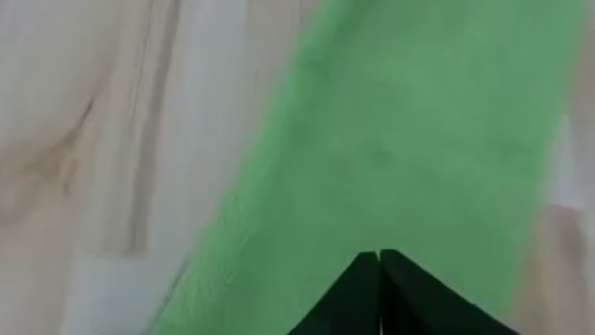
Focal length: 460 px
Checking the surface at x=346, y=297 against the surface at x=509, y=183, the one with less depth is the surface at x=346, y=297.
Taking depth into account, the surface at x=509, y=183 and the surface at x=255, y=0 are 120 millimetres apart.
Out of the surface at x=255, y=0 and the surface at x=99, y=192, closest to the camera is the surface at x=99, y=192.
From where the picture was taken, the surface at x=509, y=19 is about 184 millimetres away.
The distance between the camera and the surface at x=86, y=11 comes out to 177 millimetres.
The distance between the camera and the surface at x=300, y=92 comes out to 167 millimetres.
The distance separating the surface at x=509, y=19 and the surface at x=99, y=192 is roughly 170 millimetres.
